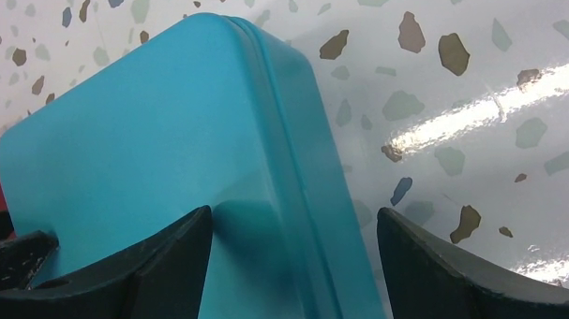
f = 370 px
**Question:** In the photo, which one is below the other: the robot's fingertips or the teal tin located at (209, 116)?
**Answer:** The robot's fingertips

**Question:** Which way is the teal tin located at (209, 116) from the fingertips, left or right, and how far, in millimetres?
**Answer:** Left by 34 mm

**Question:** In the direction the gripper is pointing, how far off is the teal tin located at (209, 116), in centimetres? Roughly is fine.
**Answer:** 3 cm

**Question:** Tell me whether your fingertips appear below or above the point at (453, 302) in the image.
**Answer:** Above

